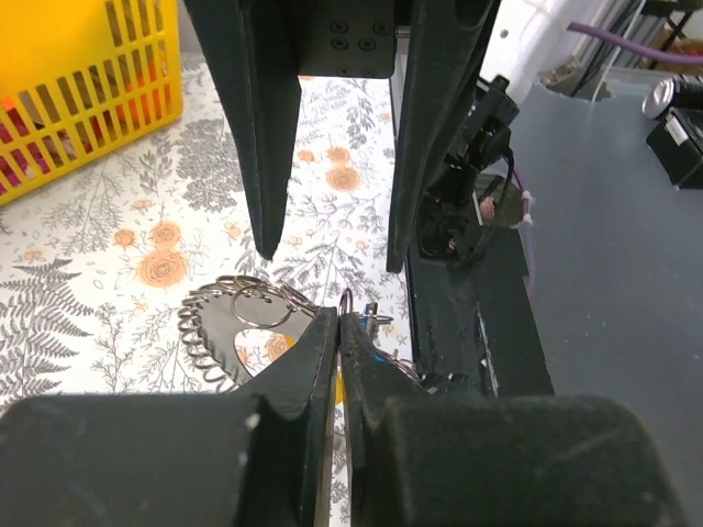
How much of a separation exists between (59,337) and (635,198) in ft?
2.125

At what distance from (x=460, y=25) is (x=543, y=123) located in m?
0.578

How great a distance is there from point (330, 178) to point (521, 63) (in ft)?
0.744

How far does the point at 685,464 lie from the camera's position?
0.354 m

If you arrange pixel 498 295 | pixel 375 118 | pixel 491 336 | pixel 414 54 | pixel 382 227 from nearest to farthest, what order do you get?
pixel 414 54 < pixel 491 336 < pixel 498 295 < pixel 382 227 < pixel 375 118

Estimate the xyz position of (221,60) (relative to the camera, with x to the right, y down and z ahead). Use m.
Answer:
(-0.034, -0.058, 0.120)

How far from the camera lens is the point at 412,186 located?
5.05 inches

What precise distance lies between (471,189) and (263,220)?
0.378 meters

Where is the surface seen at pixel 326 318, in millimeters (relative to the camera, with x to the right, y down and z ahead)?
(-5, 16, 131)

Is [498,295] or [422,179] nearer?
[422,179]

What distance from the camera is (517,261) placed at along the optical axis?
456 mm

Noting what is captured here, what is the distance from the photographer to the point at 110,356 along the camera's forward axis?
1.161 feet

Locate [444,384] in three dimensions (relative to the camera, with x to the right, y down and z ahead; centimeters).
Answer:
(8.8, 10.1, 37.1)

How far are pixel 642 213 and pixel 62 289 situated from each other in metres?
0.639

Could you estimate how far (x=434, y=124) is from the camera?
0.390 ft

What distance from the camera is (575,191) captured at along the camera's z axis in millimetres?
530

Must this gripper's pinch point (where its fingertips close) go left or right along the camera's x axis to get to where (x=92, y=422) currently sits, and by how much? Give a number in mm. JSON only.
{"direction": "left", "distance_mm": 17}

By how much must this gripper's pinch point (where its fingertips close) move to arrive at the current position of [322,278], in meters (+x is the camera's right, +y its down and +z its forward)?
(-0.018, -0.008, 0.269)

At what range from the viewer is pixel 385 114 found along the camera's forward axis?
57.6cm

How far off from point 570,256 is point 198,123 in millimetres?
462

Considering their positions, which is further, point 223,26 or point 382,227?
point 382,227

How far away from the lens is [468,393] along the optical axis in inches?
14.50

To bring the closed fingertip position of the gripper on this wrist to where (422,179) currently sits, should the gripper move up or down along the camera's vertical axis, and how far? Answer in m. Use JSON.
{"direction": "up", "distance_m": 0.044}

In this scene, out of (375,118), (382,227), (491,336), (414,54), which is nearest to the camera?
(414,54)

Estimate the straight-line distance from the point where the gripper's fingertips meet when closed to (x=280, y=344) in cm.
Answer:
23.9

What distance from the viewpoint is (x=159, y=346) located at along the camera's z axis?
363mm

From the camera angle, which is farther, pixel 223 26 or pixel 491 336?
pixel 491 336
